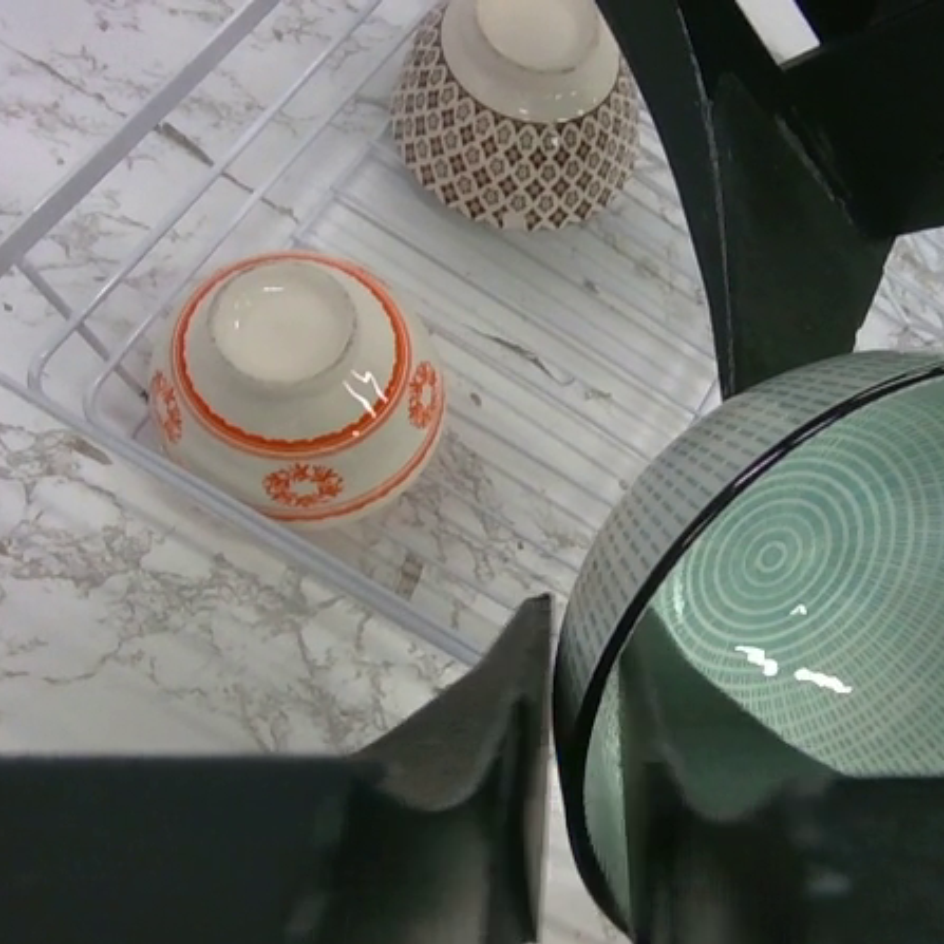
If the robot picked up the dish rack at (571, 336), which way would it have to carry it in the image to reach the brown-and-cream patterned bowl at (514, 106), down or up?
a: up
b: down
a
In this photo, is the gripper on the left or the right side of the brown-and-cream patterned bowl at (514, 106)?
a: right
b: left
a
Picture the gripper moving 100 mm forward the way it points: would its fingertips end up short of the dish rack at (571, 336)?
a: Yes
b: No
a
